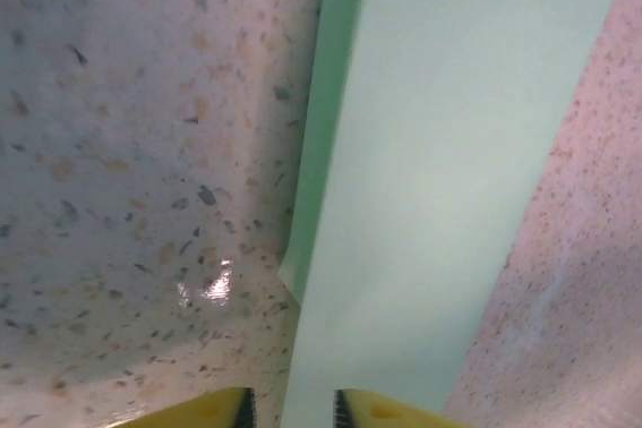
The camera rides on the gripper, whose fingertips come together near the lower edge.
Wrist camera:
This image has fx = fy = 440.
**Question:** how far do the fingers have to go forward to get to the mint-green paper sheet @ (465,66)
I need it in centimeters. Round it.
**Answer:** 5 centimeters.

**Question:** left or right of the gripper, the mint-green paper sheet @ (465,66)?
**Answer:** Right.

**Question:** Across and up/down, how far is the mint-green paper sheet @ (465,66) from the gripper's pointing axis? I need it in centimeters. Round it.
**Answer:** Right by 4 centimeters, up by 6 centimeters.

